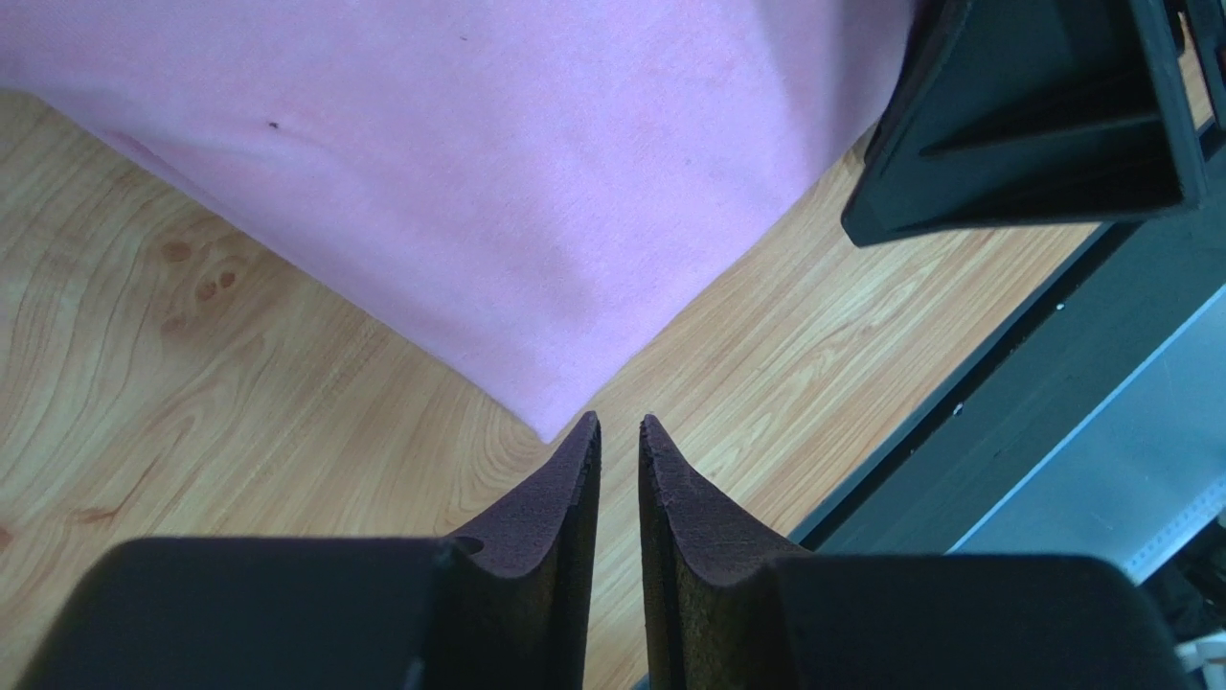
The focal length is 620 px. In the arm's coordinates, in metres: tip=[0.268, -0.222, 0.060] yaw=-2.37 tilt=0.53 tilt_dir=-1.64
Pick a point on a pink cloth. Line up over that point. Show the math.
Pink cloth: pixel (512, 164)
Where the gripper would land: (567, 356)
Offset right in the picture: about -0.014 m
Offset up in the picture: about 0.056 m
Picture right, in the arm's axes = (cos(yaw), sin(yaw)) = (cos(-2.37), sin(-2.37)) = (-0.717, -0.697)
Picture up, in the arm's axes = (-sin(yaw), cos(yaw)) = (0.697, -0.717)
Move = offset right * picture right + offset up * picture up = -0.014 * (-0.717, -0.697) + 0.056 * (0.697, -0.717) = (0.049, -0.030) m
New position = tip + move = (0.268, -0.222) + (0.049, -0.030) = (0.317, -0.252) m
Distance to move = sqrt(0.049^2 + (-0.030)^2) = 0.057 m
Lined up before moving (within 0.02 m)? 0.057 >= 0.02, so no
